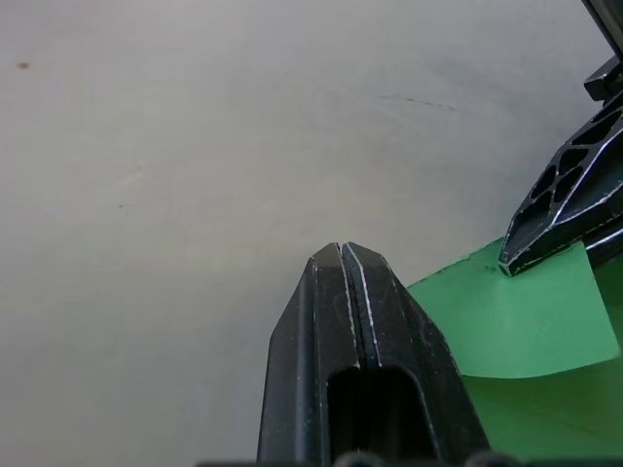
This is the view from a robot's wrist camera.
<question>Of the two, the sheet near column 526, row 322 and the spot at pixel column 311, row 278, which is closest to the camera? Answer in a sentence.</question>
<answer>Of the sheet near column 526, row 322 and the spot at pixel column 311, row 278, the lower depth value goes to the spot at pixel column 311, row 278.</answer>
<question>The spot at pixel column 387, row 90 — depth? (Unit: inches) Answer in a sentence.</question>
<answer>From the lens, the spot at pixel column 387, row 90 is about 6.2 inches away.</answer>
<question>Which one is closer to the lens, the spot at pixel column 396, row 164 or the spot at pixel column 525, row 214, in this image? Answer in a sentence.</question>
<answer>Looking at the spot at pixel column 396, row 164 and the spot at pixel column 525, row 214, the camera sits closer to the spot at pixel column 525, row 214.</answer>
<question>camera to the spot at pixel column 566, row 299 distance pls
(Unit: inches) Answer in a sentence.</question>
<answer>From the lens, the spot at pixel column 566, row 299 is about 3.7 inches away.</answer>
